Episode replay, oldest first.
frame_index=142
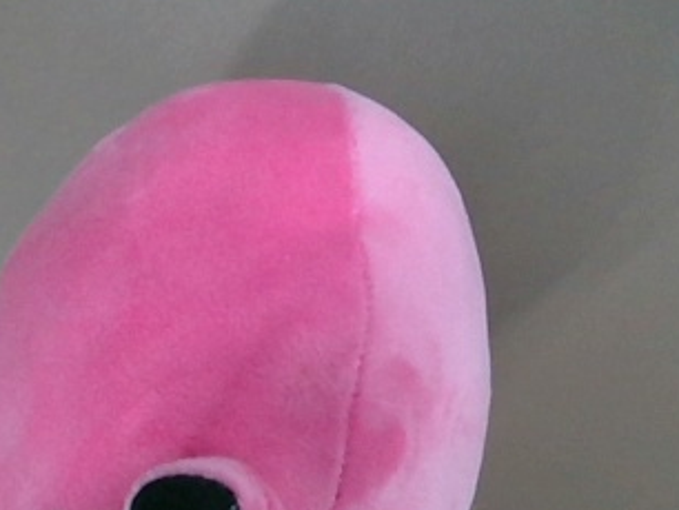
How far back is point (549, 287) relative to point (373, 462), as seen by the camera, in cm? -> 19.4
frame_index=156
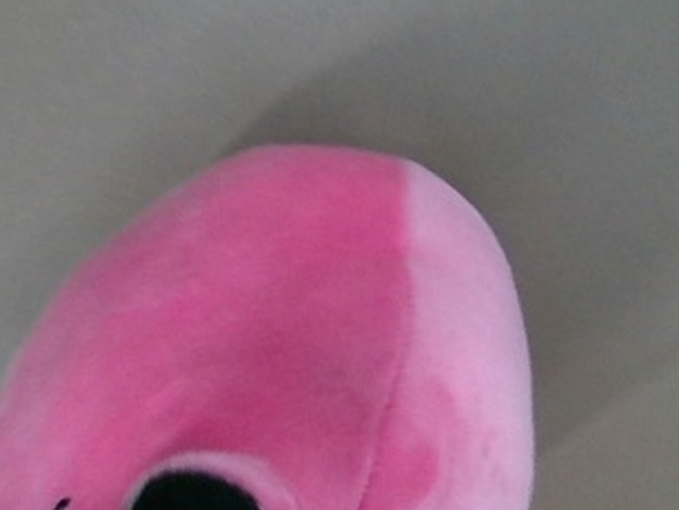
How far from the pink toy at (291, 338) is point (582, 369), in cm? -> 16.9
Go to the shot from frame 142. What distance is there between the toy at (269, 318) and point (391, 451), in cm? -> 3.7
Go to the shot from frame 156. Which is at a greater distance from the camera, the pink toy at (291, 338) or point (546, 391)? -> point (546, 391)
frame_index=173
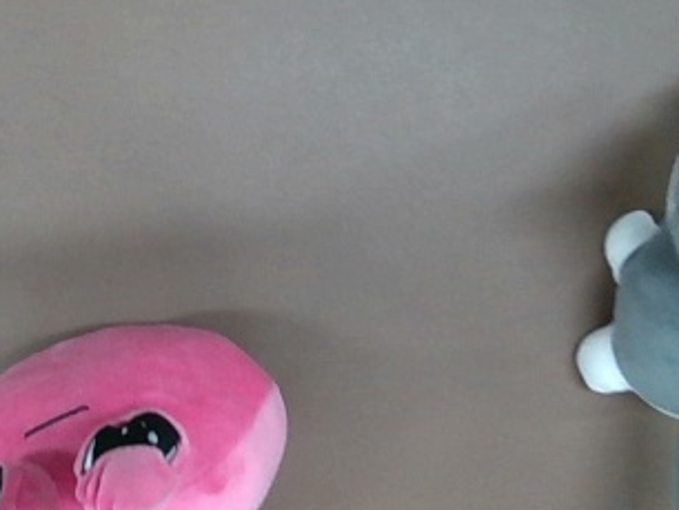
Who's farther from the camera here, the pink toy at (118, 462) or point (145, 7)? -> point (145, 7)
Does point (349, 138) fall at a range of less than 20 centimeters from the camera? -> nope
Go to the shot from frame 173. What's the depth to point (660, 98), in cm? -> 53.6
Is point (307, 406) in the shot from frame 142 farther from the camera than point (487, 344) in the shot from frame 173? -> nope
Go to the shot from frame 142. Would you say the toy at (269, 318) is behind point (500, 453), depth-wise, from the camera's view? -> nope
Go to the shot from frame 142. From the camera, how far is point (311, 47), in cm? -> 33.4
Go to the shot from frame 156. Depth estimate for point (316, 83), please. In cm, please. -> 28.4
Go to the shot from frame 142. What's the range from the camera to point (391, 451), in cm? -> 17.5
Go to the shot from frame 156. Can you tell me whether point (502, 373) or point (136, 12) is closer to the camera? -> point (502, 373)
